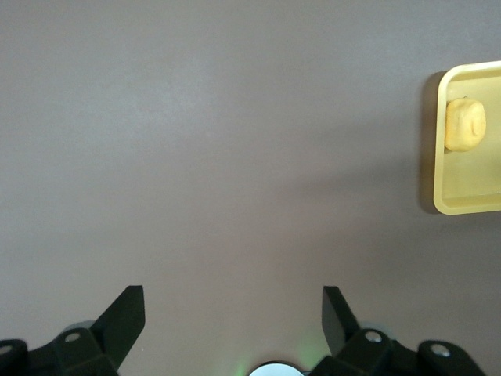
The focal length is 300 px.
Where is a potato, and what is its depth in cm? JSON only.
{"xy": [465, 117], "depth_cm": 49.1}
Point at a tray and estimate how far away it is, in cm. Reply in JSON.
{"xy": [466, 187], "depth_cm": 56.1}
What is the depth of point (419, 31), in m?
0.50
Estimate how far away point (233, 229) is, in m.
0.59
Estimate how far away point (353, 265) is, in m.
0.60
